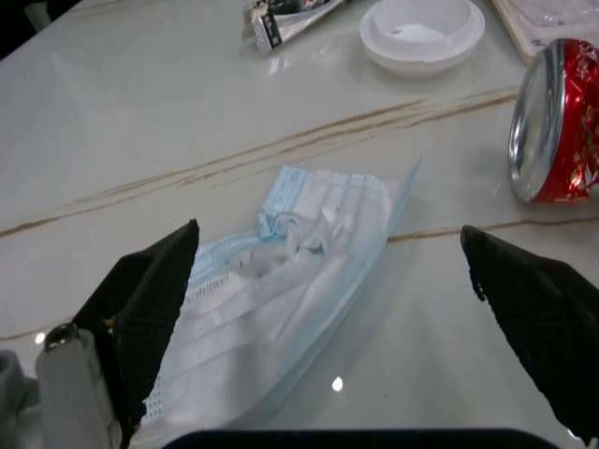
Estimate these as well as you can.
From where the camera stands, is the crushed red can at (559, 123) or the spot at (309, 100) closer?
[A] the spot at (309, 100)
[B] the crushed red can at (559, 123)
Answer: B
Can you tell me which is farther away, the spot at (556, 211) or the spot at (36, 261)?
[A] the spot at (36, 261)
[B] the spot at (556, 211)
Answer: A
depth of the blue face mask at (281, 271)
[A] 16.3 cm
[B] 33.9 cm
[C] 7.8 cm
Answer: A
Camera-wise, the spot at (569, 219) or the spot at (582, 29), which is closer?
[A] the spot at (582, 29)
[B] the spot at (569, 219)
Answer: B
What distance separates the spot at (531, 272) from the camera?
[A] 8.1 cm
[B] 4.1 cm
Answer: A
